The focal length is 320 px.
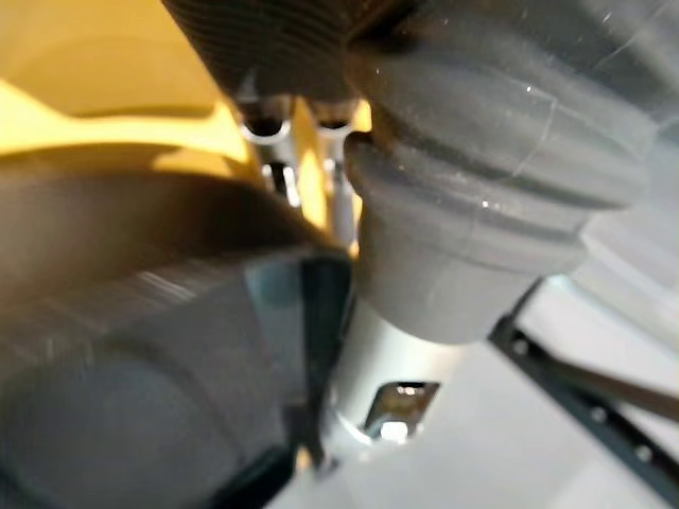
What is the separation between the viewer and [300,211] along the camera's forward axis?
11.3cm

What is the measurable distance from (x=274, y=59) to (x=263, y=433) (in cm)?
16.2

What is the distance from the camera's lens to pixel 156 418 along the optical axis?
115 millimetres

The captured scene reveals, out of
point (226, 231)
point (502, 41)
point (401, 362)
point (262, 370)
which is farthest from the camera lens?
point (262, 370)

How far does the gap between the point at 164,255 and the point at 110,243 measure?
0.01 m

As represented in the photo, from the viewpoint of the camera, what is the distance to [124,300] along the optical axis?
8.3 cm

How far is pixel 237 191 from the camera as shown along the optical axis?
0.10m

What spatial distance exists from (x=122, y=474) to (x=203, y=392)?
44 millimetres

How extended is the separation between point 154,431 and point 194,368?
0.03m

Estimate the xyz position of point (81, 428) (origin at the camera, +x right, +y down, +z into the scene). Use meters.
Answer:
(-0.085, 0.053, 0.100)

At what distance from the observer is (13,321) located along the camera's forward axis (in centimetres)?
6.5

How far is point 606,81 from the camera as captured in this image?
47mm

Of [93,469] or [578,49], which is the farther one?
[93,469]

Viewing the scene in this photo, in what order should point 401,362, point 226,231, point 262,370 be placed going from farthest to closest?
point 262,370, point 226,231, point 401,362

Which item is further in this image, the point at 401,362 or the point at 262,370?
the point at 262,370

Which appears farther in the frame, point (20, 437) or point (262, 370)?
point (262, 370)

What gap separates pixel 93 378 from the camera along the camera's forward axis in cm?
9.5

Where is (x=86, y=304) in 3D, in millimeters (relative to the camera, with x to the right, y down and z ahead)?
(-63, 10, 77)

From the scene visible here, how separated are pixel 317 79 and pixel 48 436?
0.13 m

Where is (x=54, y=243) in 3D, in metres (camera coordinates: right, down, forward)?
(-0.066, -0.004, 0.071)

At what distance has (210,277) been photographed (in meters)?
0.10

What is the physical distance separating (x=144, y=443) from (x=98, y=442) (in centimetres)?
1.7

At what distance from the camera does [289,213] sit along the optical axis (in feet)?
0.34
